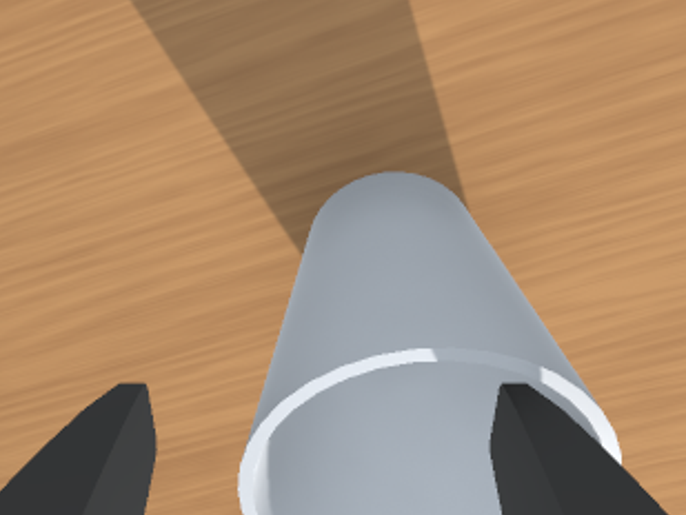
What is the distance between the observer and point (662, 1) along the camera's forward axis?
0.617 ft

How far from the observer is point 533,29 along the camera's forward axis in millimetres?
191

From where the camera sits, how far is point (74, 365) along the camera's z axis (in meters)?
0.25

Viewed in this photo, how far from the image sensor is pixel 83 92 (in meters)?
0.20

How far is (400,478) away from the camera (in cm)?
18.6

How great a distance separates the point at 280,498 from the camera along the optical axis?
0.517ft

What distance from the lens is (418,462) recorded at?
18.9 centimetres

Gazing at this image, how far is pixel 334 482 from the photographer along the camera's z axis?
0.581 feet

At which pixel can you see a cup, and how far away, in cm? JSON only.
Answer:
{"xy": [402, 433], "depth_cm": 19.7}
